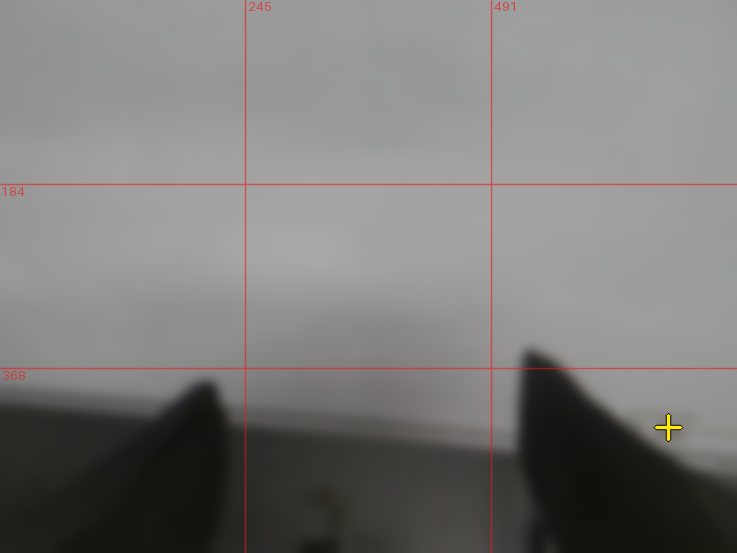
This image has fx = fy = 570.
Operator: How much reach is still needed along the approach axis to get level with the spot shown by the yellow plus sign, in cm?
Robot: 23
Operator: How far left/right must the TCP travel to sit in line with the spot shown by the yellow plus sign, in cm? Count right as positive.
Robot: +20
